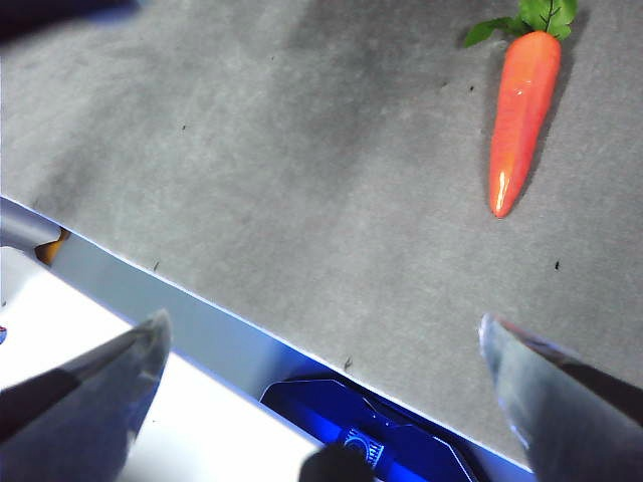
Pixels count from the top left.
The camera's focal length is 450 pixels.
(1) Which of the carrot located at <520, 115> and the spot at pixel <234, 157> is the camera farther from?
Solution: the spot at pixel <234, 157>
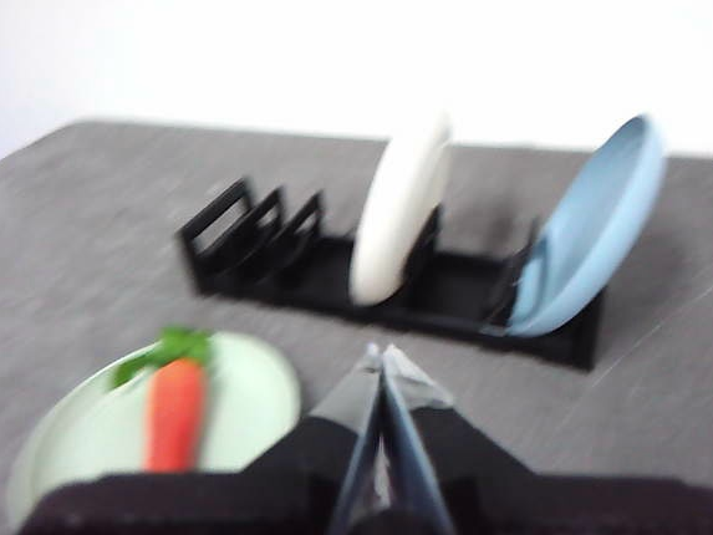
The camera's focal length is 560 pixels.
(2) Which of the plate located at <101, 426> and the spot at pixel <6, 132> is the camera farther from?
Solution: the spot at pixel <6, 132>
